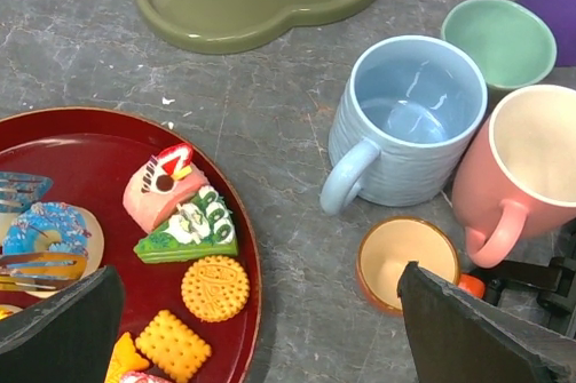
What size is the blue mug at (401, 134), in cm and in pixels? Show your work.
True size ≈ 12.1 cm
Edge pixels: (377, 202), (437, 39)
Apparent size = √((437 − 377)² + (202 − 39)²) = 174 px
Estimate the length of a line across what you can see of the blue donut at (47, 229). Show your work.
True size ≈ 5.3 cm
Edge pixels: (12, 227), (86, 229)
Apparent size = √((86 − 12)² + (229 − 227)²) = 74 px
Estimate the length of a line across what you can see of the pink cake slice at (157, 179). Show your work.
True size ≈ 3.5 cm
Edge pixels: (145, 165), (179, 203)
Apparent size = √((179 − 145)² + (203 − 165)²) = 51 px
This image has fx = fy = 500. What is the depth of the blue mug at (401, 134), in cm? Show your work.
Distance = focal length × true size / apparent size = 500 × 12.1 / 174 = 34.8 cm
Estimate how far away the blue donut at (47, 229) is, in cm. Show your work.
Distance = focal length × true size / apparent size = 500 × 5.3 / 74 = 35.8 cm
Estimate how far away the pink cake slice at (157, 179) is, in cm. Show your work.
Distance = focal length × true size / apparent size = 500 × 3.5 / 51 = 34.3 cm
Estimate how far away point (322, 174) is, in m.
0.399
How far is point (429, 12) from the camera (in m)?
0.459
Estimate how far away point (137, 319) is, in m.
0.353
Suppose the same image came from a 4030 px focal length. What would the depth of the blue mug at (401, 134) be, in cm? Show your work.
Distance = focal length × true size / apparent size = 4030 × 12.1 / 174 = 280.2 cm
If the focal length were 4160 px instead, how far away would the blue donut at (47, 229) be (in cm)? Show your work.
Distance = focal length × true size / apparent size = 4160 × 5.3 / 74 = 297.9 cm
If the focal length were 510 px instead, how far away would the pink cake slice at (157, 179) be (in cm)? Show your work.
Distance = focal length × true size / apparent size = 510 × 3.5 / 51 = 35.0 cm
